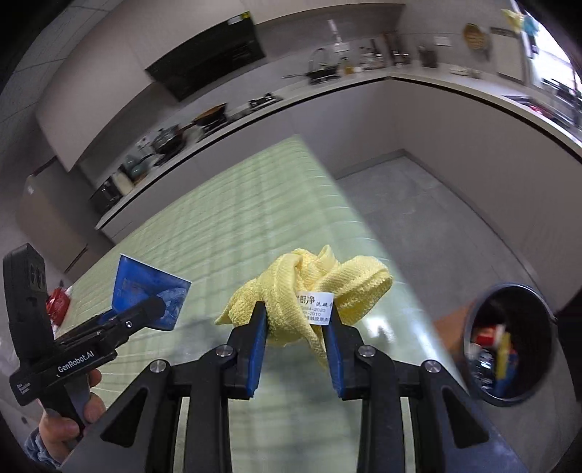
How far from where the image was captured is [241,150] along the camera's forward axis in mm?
1511

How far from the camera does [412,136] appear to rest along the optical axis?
143.2 centimetres

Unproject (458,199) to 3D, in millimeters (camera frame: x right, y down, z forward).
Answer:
(1172, -361, 1238)

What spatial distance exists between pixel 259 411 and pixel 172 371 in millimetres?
144

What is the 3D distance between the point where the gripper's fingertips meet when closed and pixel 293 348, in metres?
0.089

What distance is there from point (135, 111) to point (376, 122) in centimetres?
221.8

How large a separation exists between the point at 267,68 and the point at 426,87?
1.343 meters

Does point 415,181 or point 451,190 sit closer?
point 451,190

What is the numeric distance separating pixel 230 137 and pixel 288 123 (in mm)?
431

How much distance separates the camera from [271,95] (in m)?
1.477

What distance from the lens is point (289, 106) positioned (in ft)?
4.437

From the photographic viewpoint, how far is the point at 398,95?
125.0 centimetres

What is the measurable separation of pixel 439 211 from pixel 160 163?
221.8 centimetres

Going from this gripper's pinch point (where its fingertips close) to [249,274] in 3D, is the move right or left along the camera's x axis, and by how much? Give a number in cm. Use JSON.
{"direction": "left", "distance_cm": 5.7}

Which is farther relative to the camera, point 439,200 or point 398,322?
point 439,200

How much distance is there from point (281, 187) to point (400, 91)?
1.555m

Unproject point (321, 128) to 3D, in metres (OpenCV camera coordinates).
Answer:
(0.212, -0.923, 1.503)

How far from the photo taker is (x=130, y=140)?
1.617 meters

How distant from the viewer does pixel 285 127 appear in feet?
4.755

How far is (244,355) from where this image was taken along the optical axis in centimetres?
7.6

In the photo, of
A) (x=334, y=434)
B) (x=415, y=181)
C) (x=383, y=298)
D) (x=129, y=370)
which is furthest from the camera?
(x=415, y=181)

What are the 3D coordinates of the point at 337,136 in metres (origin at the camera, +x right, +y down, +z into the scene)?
(0.349, -0.895, 1.576)

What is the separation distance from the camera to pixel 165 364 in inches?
2.56

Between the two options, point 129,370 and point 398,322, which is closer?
point 398,322

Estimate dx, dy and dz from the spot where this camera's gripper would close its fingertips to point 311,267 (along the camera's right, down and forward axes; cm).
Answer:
(1.0, -2.7, 0.0)

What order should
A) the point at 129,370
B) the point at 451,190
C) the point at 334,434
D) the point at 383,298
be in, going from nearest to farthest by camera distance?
1. the point at 334,434
2. the point at 383,298
3. the point at 129,370
4. the point at 451,190

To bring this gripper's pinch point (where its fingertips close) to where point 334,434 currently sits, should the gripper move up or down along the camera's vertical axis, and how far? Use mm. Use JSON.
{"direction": "down", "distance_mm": 111}
